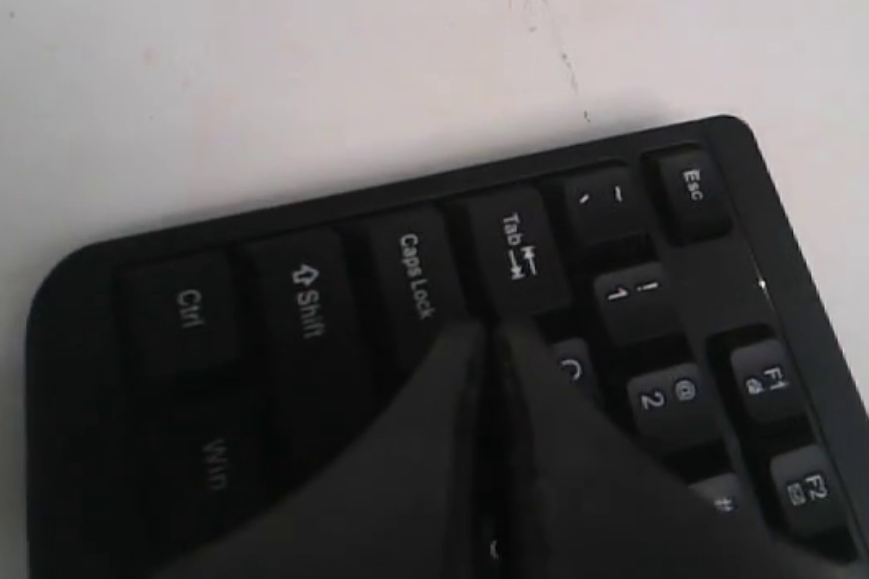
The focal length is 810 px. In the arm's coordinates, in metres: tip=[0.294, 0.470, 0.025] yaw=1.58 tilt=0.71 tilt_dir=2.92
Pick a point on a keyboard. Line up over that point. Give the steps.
Keyboard: at (211, 357)
Where the gripper would land: (441, 430)
Offset right in the picture ≈ -0.042 m
Offset up in the picture ≈ 0.010 m
Picture right, in the arm's axes = (cos(yaw), sin(yaw)) = (cos(1.58), sin(1.58)) = (-0.009, 1.000)
Picture up, in the arm's axes = (-sin(yaw), cos(yaw)) = (-1.000, -0.009)
Move = offset right · picture right + offset up · picture up = -0.042 · (-0.009, 1.000) + 0.010 · (-1.000, -0.009) = (-0.010, -0.042) m
Goal = tip + move = (0.294, 0.470) + (-0.010, -0.042) = (0.284, 0.428) m
Distance to move = √((-0.010)² + (-0.042)²) = 0.043 m
Lined up already (within 0.02 m)? 0.043 ≥ 0.02, so no
